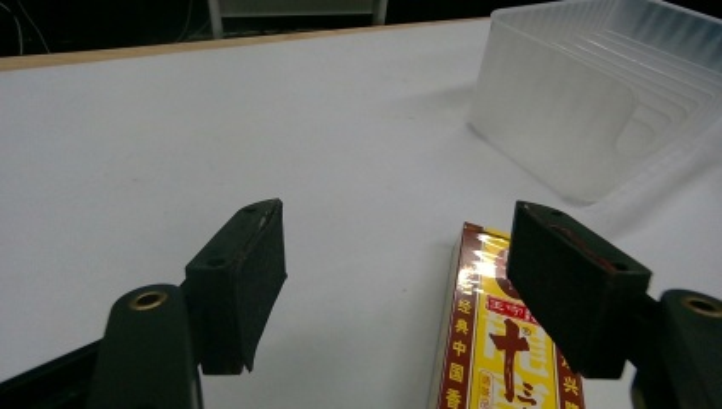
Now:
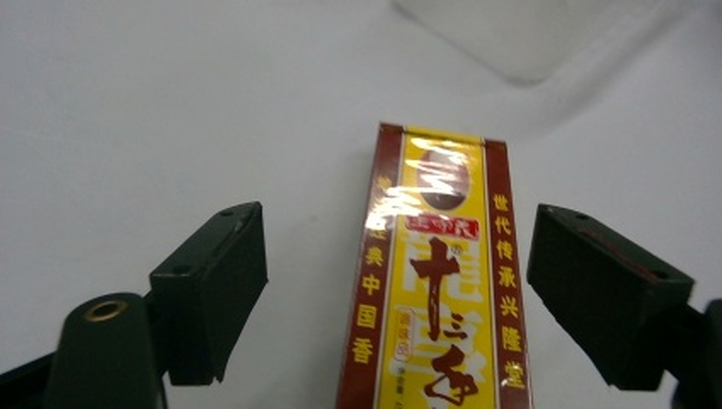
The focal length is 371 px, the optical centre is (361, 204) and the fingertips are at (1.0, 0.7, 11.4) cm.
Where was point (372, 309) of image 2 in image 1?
[460, 367]
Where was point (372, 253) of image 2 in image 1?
[459, 323]
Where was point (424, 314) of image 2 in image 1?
[501, 379]
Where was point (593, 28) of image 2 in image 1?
[638, 164]
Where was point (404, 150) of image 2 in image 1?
[484, 246]
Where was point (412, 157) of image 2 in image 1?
[490, 252]
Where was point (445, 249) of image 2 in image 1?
[517, 330]
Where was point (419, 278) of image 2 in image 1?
[497, 349]
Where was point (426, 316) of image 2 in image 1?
[503, 381]
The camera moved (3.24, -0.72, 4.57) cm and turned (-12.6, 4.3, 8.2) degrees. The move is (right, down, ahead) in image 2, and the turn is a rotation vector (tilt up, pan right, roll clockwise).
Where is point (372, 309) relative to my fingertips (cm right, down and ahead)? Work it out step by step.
In image 1: (460, 367)
Lens distortion: small
With the camera's turn undone = (460, 367) rotated by (12.6, -4.3, -8.2) degrees = (440, 263)
Disparity in x = 440 − 372 = 68 px
Pixels from centre = 440 − 361 = 79 px
Depth = (focal length × move right − pixels from centre × move ahead) / disparity = (371 × 3.24 − 79 × 4.57) / 68 = (1202.04 − 361.03) / 68 = 841.01 / 68 = 12.4 cm
Right of the camera = (x − centre x) × depth / focal length = (372 − 361) × 12.4 / 371 = 0.4 cm
Down from the camera = (y − centre y) × depth / focal length = (309 − 204) × 12.4 / 371 = 3.5 cm
From the fingertips = (right, down, depth) − fingertips = (0.4, 3.5, 12.4) − (1.0, 0.7, 11.4) = (-0.6, 2.8, 1.0) cm
Between the fingers? no
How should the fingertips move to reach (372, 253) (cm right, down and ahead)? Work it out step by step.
In image 1: (459, 323)
Lens distortion: small
With the camera's turn undone = (459, 323) rotated by (12.6, -4.3, -8.2) degrees = (436, 224)
Disparity in x = 436 − 372 = 64 px
Pixels from centre = 436 − 361 = 75 px
Depth = (focal length × move right − pixels from centre × move ahead) / disparity = (371 × 3.24 − 75 × 4.57) / 64 = (1202.04 − 342.75) / 64 = 859.29 / 64 = 13.4 cm
Right of the camera = (x − centre x) × depth / focal length = (372 − 361) × 13.4 / 371 = 0.4 cm
Down from the camera = (y − centre y) × depth / focal length = (253 − 204) × 13.4 / 371 = 1.8 cm
From the fingertips = (right, down, depth) − fingertips = (0.4, 1.8, 13.4) − (1.0, 0.7, 11.4) = (-0.6, 1.1, 2.0) cm
Between the fingers? no
